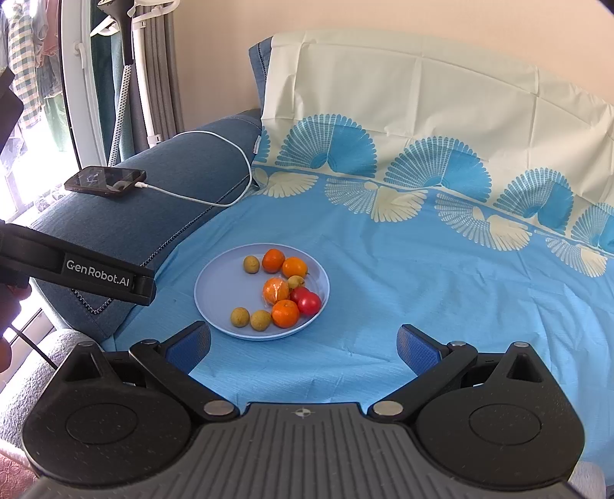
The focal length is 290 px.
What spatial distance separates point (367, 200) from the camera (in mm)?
616

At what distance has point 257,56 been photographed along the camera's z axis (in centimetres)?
64.4

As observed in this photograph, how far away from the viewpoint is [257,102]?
2.819 feet

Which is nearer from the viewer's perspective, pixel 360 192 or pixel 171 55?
pixel 360 192

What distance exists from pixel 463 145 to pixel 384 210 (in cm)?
26.2

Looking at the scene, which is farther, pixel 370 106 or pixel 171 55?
pixel 171 55

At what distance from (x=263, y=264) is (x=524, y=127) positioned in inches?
26.62

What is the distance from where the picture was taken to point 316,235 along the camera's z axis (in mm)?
520

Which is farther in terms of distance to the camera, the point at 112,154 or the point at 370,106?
the point at 112,154

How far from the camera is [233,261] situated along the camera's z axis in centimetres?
45.3

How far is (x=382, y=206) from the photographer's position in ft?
1.969

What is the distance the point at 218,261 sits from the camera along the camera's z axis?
43.8 centimetres

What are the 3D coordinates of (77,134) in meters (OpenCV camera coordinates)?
(-0.872, -0.470, 0.765)

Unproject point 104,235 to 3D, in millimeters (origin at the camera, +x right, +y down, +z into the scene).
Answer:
(-277, -31, 328)

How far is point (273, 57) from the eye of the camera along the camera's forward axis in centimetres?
61.9

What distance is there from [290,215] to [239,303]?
25.2 cm

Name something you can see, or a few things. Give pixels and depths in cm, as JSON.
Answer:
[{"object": "plate", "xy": [215, 292], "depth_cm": 40.4}, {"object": "blue sheet", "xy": [422, 299], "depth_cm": 40.4}, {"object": "phone", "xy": [106, 180], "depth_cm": 36.5}]

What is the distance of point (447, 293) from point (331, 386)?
0.247 metres
